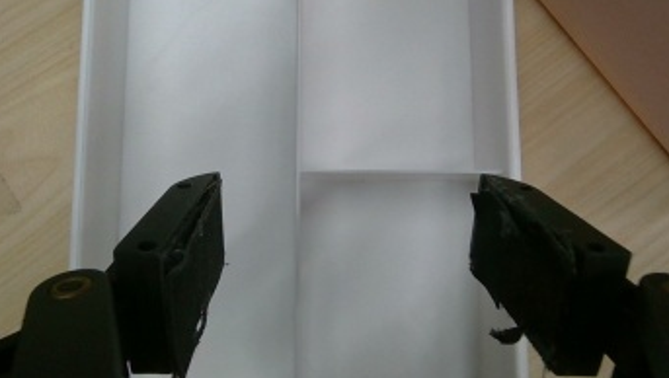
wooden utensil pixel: not in frame
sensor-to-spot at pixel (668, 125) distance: 176 millimetres
